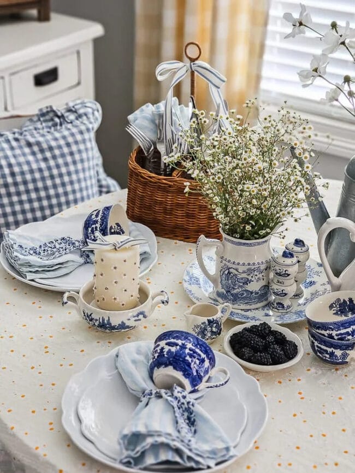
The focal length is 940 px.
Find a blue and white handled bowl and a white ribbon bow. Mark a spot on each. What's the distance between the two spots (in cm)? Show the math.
Blue and white handled bowl: at (112, 315), depth ≈ 154.4 cm
White ribbon bow: at (179, 76), depth ≈ 180.9 cm
Gap in the image plane ≈ 45.1 cm
Depth gap = 180.9 - 154.4 = 26.5 cm
Total distance = √(gap in the image plane² + depth gap²) = √(45.1² + 26.5²) = 52.3 cm
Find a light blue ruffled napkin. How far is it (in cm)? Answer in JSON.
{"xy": [53, 246], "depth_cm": 177.4}
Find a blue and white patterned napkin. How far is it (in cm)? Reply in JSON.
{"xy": [166, 420], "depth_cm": 133.1}
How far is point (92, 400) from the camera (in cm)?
141.4
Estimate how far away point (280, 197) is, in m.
1.545
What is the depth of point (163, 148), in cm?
183.6
